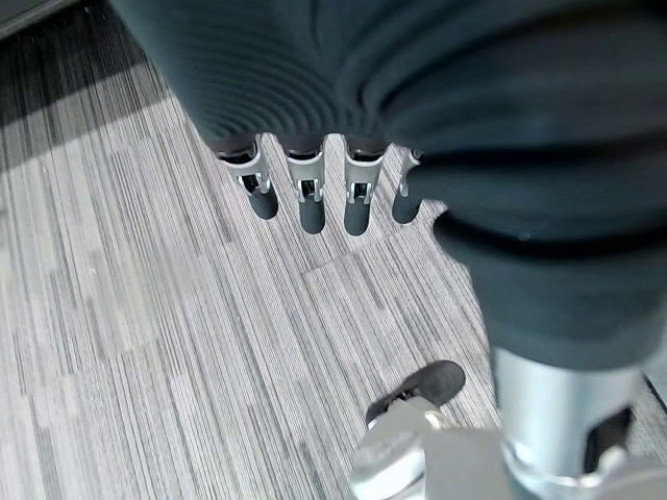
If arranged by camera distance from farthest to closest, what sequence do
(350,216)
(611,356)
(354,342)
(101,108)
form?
(101,108) → (354,342) → (350,216) → (611,356)

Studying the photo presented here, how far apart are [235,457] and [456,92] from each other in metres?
0.647

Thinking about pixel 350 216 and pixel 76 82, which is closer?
pixel 350 216

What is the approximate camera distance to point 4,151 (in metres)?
0.795

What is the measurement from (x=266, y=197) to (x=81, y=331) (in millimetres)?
709

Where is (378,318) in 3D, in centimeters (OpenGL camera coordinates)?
(6.6, -8.8, -57.6)

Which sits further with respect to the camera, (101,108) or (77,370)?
(101,108)

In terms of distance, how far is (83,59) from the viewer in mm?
838

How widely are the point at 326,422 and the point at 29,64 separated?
1188 mm

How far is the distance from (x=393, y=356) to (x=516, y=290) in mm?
519

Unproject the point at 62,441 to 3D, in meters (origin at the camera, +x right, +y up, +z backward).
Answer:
(-0.518, -0.320, -0.601)

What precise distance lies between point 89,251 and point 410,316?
0.679 meters

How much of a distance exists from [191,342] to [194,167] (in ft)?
1.235

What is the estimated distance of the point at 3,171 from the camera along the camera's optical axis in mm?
779

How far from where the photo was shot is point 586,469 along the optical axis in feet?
0.273

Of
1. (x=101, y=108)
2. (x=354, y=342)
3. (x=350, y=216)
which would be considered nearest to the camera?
(x=350, y=216)

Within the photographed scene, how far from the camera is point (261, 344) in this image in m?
0.599

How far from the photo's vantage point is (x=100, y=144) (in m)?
0.763

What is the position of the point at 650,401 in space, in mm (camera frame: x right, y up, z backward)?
(475, -205, -499)

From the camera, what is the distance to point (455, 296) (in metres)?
0.564

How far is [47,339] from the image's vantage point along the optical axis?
2.151 feet

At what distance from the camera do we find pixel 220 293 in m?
0.634

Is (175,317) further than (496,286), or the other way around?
(175,317)
